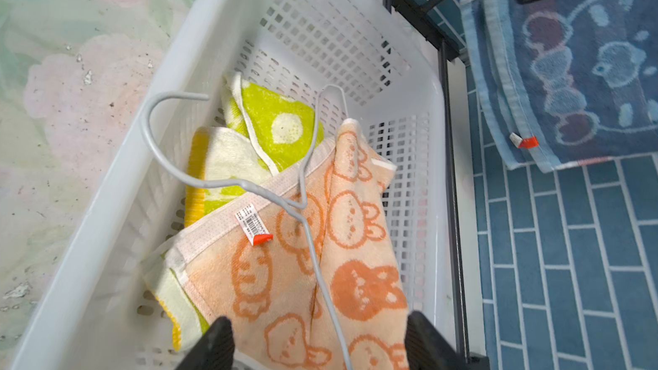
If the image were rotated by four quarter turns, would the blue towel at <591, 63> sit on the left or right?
right
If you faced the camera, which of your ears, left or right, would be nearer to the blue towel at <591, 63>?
left
